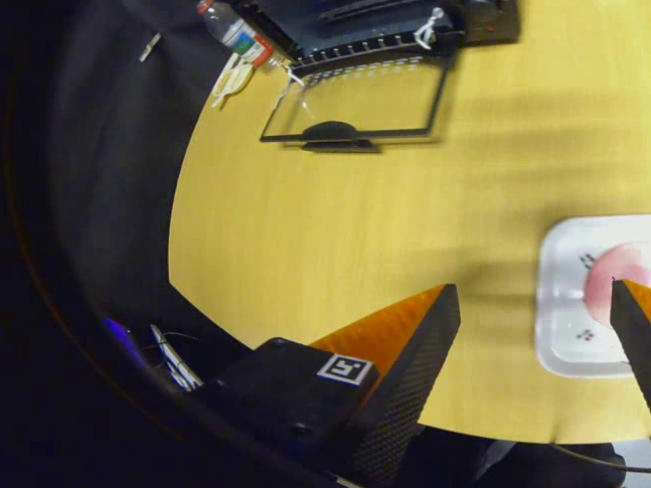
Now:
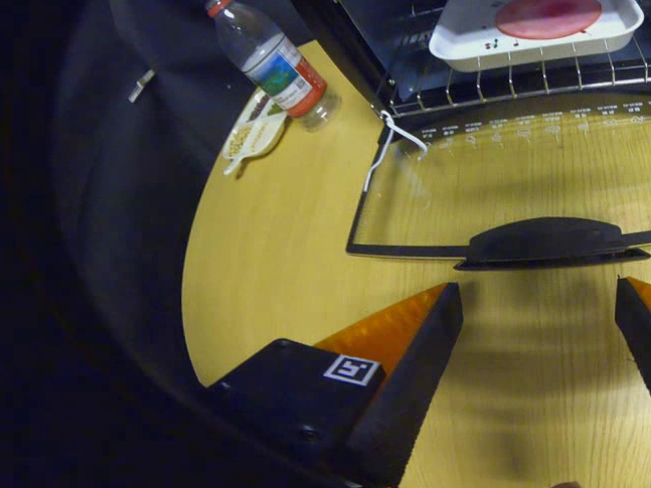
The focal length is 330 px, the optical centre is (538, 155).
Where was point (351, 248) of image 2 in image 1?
[262, 138]
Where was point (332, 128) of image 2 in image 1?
[279, 72]
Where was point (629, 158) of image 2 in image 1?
[406, 92]
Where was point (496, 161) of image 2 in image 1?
[341, 93]
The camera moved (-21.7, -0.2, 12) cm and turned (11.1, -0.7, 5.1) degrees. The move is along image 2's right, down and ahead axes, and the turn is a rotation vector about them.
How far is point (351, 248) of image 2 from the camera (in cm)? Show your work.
Same point in image 1: (262, 138)
Lens distortion: too large to triangulate
Depth by eye ≈ 22.0 cm
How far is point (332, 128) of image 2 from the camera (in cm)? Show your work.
Same point in image 1: (279, 72)
Lens distortion: too large to triangulate
Depth by eye ≈ 32.0 cm
